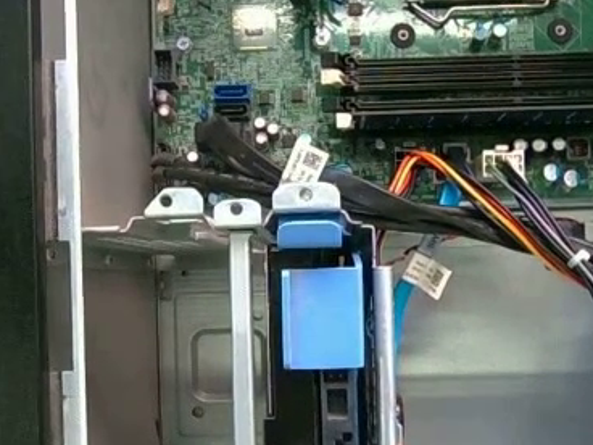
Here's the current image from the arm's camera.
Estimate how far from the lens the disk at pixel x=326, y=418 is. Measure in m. 0.166
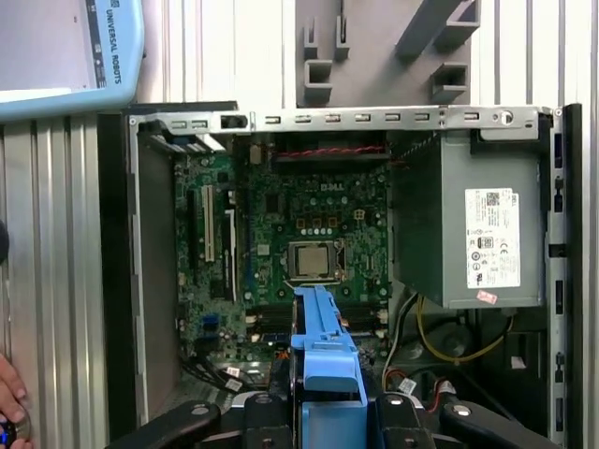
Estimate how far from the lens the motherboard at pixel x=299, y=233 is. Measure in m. 0.427
